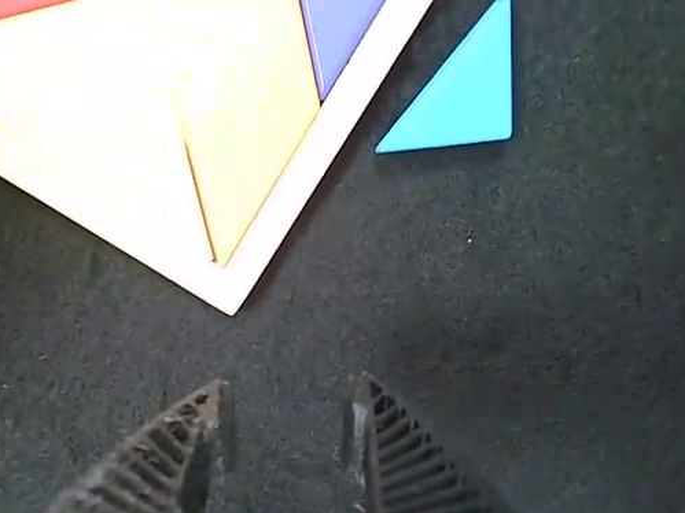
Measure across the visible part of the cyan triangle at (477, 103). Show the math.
Actual span ~ 2.5 cm
Edge pixels: (437, 70), (512, 132)
Span in the image = sqrt((512 - 437)**2 + (132 - 70)**2) = 97 px
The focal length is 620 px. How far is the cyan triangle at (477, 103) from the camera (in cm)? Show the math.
Distance from the camera = focal length * actual span / span in the image = 620 * 2.5 / 97 = 16.0 cm
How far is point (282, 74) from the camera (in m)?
0.164
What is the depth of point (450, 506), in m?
0.095
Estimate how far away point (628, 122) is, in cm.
16.8
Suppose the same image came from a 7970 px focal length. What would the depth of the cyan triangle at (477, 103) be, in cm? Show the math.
Distance from the camera = focal length * actual span / span in the image = 7970 * 2.5 / 97 = 205.4 cm
